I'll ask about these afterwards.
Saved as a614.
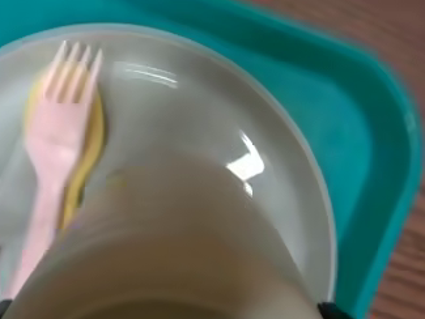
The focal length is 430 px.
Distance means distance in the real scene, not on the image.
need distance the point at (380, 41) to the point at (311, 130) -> ~5.0 cm
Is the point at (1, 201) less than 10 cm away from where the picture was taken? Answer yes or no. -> no
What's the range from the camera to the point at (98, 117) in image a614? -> ~17.1 cm
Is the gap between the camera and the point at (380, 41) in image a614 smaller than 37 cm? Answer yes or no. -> yes
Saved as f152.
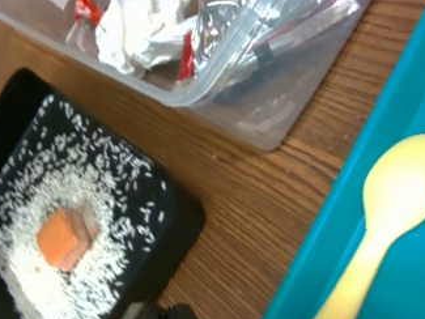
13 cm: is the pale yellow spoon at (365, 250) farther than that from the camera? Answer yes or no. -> yes
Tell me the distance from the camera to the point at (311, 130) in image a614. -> ~19.2 cm
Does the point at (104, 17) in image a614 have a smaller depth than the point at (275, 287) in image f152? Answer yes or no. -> yes
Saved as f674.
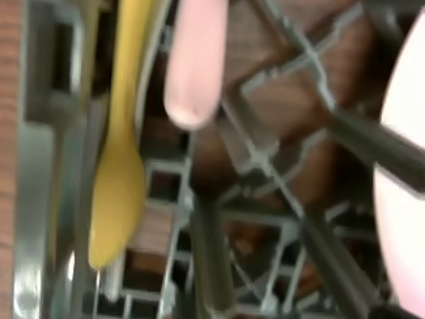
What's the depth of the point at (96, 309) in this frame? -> ~21.3 cm
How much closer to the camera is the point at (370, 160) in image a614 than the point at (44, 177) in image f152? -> 19.0 cm
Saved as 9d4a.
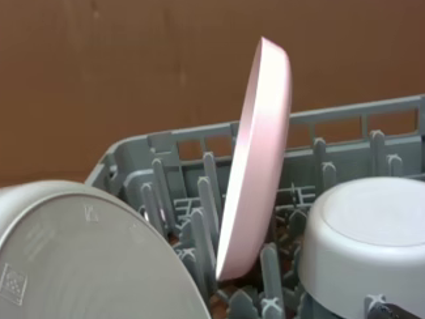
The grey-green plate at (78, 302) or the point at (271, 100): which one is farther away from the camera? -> the point at (271, 100)
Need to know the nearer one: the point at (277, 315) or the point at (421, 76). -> the point at (277, 315)
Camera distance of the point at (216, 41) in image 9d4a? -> ~57.1 cm
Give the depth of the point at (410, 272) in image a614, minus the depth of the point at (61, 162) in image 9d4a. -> -49.1 cm
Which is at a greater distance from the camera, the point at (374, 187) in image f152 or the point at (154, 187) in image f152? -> the point at (154, 187) in image f152
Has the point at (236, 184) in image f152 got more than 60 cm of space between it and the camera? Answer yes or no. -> no
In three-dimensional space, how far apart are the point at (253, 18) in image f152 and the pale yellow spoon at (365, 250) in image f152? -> ~12.3 cm
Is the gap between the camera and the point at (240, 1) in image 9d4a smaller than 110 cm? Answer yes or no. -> yes
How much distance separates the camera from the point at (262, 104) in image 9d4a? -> ~24.9 cm
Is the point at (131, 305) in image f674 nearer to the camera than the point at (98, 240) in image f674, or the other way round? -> the point at (98, 240) in image f674
